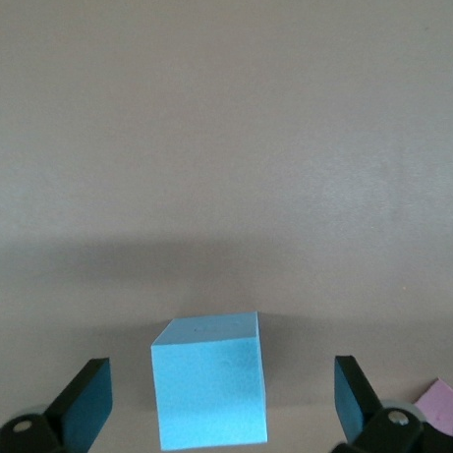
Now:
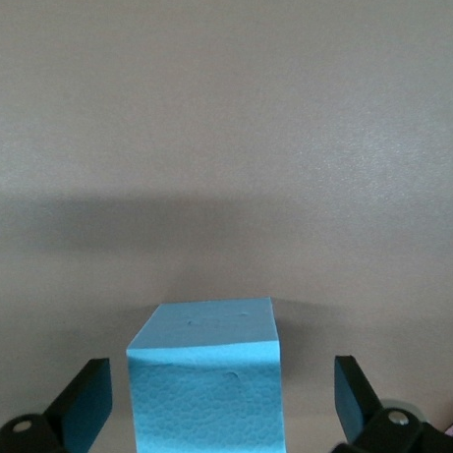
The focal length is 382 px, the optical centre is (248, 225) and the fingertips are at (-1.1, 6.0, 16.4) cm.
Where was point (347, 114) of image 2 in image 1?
[309, 172]
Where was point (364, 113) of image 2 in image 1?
[321, 171]
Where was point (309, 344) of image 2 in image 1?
[287, 347]
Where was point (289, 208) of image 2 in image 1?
[269, 244]
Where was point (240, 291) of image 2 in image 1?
[234, 307]
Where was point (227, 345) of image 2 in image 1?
[222, 342]
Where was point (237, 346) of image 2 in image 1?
[229, 342]
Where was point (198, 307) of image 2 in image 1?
[202, 319]
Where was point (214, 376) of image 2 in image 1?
[213, 363]
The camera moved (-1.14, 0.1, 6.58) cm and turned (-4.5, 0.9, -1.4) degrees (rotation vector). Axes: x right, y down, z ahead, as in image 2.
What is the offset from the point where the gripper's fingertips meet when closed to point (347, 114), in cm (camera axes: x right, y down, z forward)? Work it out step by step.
Match in image 1: (309, 172)
Lens distortion: small
With the camera's turn undone = (309, 172) rotated by (4.5, -0.9, 1.4) degrees = (305, 143)
Parallax in x = 305 - 347 = -42 px
Pixels from centre = 305 - 248 = 57 px
Depth = (focal length * move right - pixels from centre * move ahead) / parallax = (382 * (-1.14) - 57 * 6.58) / (-42) = (-435.48 - 375.06) / (-42) = -810.54 / (-42) = 19.3 cm
Right of the camera = (x - centre x) * depth / focal length = (347 - 248) * 19.3 / 382 = 5.0 cm
Down from the camera = (y - centre y) * depth / focal length = (114 - 225) * 19.3 / 382 = -5.6 cm
Offset = (right, down, depth) - fingertips = (5.0, -5.6, 19.3) - (-1.1, 6.0, 16.4) = (6.1, -11.6, 2.9) cm
Would closing now pinch that exact spot? no
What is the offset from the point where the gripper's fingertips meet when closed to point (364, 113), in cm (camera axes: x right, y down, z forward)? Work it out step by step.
Match in image 1: (321, 171)
Lens distortion: small
With the camera's turn undone = (321, 171) rotated by (4.5, -0.9, 1.4) degrees = (317, 142)
Parallax in x = 317 - 364 = -47 px
Pixels from centre = 317 - 248 = 69 px
Depth = (focal length * move right - pixels from centre * move ahead) / parallax = (382 * (-1.14) - 69 * 6.58) / (-47) = (-435.48 - 454.02) / (-47) = -889.5 / (-47) = 18.9 cm
Right of the camera = (x - centre x) * depth / focal length = (364 - 248) * 18.9 / 382 = 5.7 cm
Down from the camera = (y - centre y) * depth / focal length = (113 - 225) * 18.9 / 382 = -5.5 cm
Offset = (right, down, depth) - fingertips = (5.7, -5.5, 18.9) - (-1.1, 6.0, 16.4) = (6.8, -11.5, 2.5) cm
Would closing now pinch that exact spot? no
